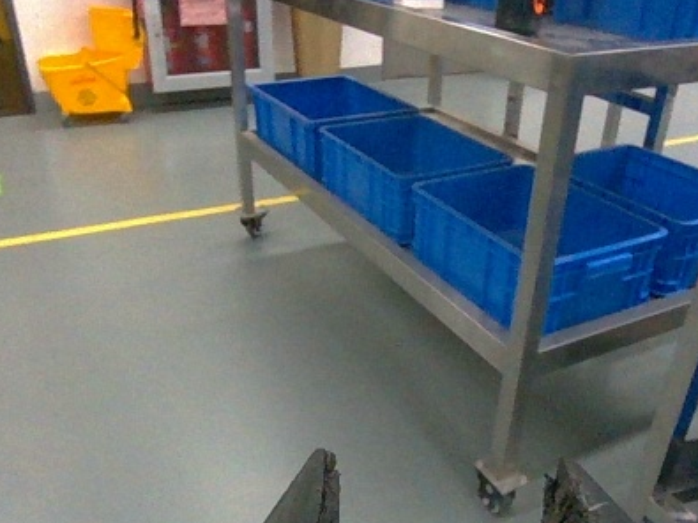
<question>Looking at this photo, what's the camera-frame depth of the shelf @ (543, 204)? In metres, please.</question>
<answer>1.09 m</answer>
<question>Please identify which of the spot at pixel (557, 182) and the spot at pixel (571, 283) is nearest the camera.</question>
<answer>The spot at pixel (557, 182)</answer>
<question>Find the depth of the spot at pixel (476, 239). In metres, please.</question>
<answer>1.34 m</answer>
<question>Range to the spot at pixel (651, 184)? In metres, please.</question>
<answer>1.73 m</answer>
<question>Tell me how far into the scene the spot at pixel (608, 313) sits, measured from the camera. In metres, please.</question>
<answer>1.34 m</answer>
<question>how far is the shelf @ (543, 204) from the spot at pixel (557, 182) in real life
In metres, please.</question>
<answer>0.04 m</answer>
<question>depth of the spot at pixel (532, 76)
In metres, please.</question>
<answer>1.06 m</answer>
